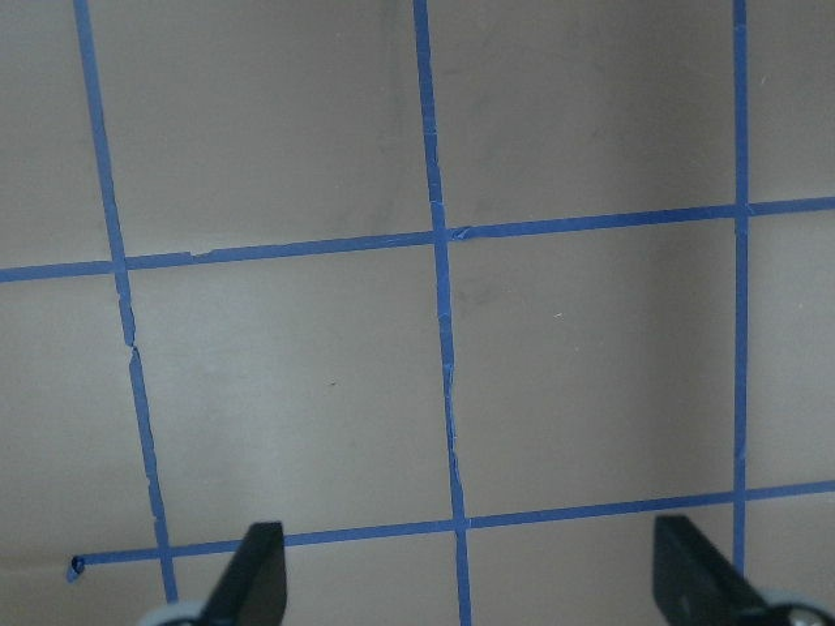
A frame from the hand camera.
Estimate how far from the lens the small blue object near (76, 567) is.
49.9 centimeters
